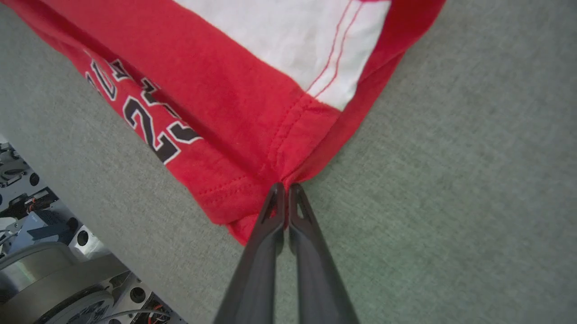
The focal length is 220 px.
Could you check if point x=330, y=147 is closer to the camera than 20 cm? Reply YES or NO.
YES

Could you check if point x=91, y=183 is closer to the camera than 20 cm? Reply YES or NO.
YES

Could you check if point x=385, y=290 is closer to the camera than 5.9 cm? Reply YES or NO.
NO

Could you check if point x=157, y=97 is closer to the camera than 20 cm? Reply YES or NO.
YES

Could you check if point x=121, y=56 is closer to the camera than 25 cm? Reply YES or NO.
YES

Could you check if point x=443, y=209 is closer to the camera than 5 cm? Reply YES or NO.
NO

What's the camera's distance to point x=61, y=98?
14.3 cm

